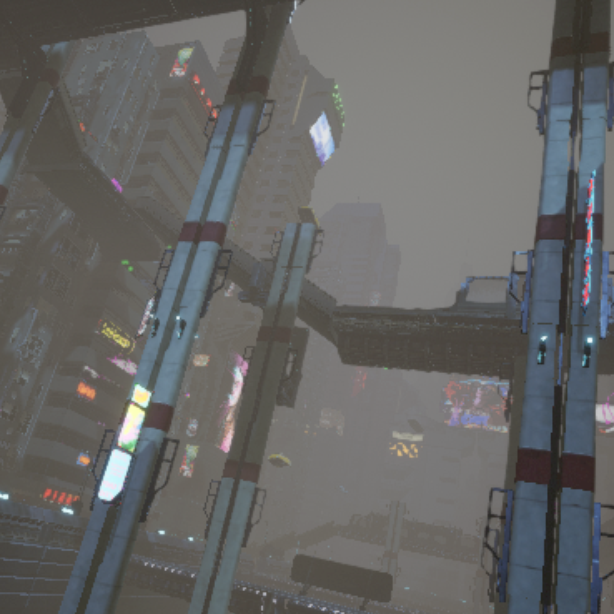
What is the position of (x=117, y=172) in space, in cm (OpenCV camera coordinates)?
(-1966, -1330, 5665)

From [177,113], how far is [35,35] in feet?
88.0

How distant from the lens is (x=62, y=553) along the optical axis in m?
32.1

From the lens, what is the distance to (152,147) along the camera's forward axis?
5901 centimetres

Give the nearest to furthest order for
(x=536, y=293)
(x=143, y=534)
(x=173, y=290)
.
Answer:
(x=536, y=293)
(x=173, y=290)
(x=143, y=534)

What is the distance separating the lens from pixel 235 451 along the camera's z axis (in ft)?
102

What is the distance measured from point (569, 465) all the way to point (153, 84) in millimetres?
59922

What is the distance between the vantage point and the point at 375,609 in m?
57.2

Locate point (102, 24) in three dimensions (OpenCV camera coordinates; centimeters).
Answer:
(-1214, -1618, 3370)

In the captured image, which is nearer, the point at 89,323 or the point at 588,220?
the point at 588,220

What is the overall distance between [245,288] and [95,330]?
52.8 feet

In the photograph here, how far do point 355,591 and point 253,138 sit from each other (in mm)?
31175

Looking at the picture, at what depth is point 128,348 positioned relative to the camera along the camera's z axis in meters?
53.0

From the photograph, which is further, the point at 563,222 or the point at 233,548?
the point at 233,548

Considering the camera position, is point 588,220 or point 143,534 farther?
point 143,534

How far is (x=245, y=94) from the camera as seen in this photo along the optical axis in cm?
2928

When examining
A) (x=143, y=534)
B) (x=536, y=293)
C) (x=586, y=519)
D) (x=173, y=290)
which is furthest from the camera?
(x=143, y=534)

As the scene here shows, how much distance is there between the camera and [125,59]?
57.0 m

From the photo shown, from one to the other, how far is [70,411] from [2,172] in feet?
72.0

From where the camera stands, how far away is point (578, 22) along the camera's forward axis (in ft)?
81.0

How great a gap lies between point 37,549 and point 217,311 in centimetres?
5116

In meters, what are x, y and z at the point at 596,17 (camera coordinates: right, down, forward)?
(12.05, -11.82, 24.94)

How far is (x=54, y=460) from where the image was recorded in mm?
44035
